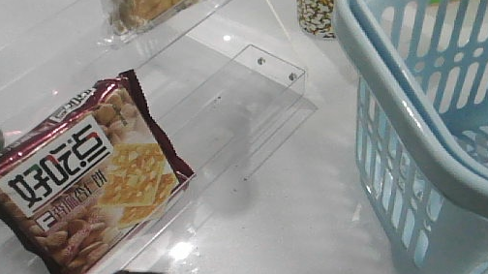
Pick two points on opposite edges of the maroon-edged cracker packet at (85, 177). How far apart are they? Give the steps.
Actual size ≈ 13.4 cm
Opposite edges: (16, 233), (155, 122)
Apparent size = sqrt((155 - 16)^2 + (233 - 122)^2) = 178 px
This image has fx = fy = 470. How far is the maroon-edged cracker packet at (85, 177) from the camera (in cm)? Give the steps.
Depth = focal length * actual size / apparent size = 470 * 13.4 / 178 = 35.4 cm
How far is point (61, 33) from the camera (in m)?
0.604
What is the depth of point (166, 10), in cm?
42.6
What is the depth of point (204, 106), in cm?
52.2
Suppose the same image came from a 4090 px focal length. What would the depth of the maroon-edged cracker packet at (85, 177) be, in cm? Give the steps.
Depth = focal length * actual size / apparent size = 4090 * 13.4 / 178 = 307.9 cm
